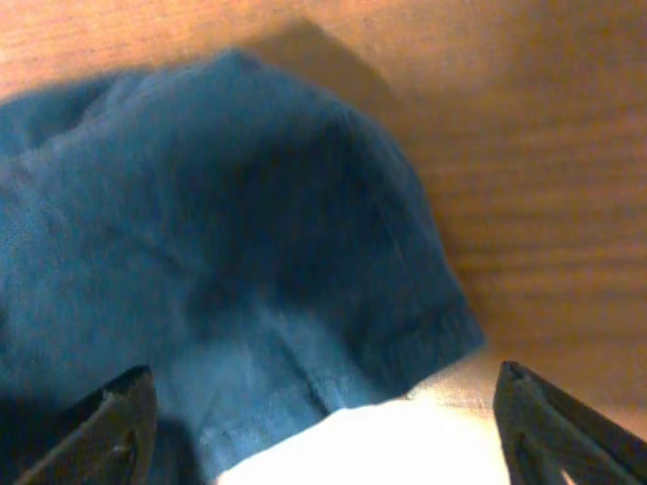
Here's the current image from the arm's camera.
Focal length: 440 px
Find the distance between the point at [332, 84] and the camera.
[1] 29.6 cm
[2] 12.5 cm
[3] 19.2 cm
[2] 12.5 cm
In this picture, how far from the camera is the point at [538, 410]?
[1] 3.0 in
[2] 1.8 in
[1] 3.0 in
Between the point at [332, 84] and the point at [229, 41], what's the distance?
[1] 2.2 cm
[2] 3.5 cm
[2] 3.5 cm
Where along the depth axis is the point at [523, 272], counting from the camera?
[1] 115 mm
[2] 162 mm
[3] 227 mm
[1] 115 mm
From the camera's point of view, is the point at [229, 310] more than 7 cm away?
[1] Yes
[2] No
[1] Yes
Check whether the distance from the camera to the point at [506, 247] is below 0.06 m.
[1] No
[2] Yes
[1] No
